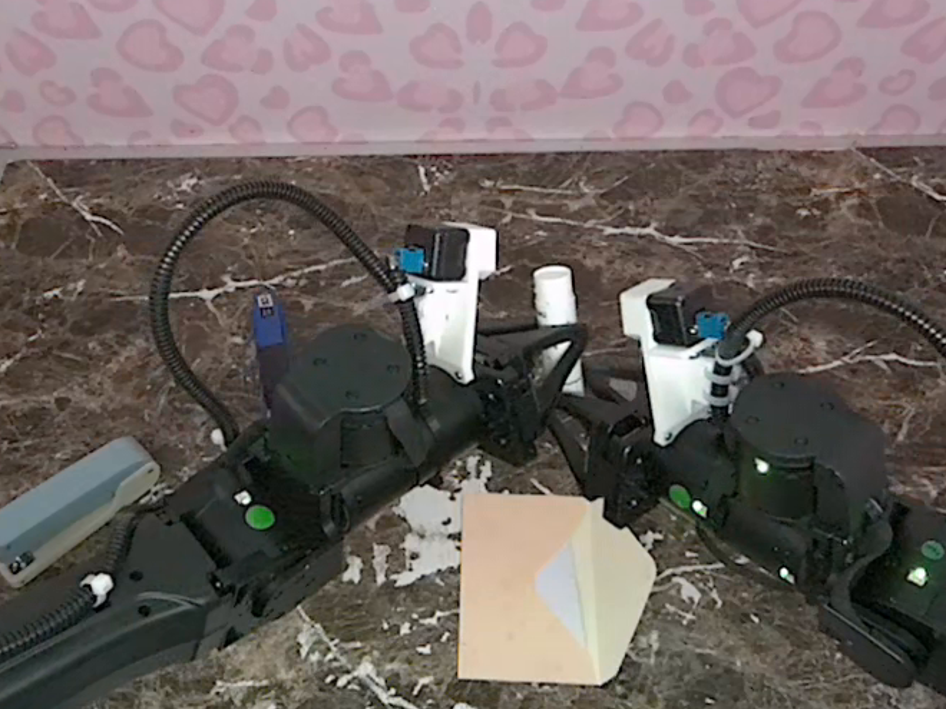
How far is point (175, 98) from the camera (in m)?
1.215
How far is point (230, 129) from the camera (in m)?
1.255
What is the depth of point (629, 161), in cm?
122.5
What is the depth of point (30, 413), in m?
1.021
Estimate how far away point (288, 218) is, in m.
1.173
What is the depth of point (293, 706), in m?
0.849
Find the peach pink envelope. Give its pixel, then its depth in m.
(549, 595), 0.902 m
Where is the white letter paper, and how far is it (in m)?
(555, 580), 0.902 m
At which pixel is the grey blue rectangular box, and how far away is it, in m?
(23, 536), 0.877 m
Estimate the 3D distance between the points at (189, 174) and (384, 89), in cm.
24.1
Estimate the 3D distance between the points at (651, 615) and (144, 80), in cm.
76.5
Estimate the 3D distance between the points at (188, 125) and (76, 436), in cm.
40.7
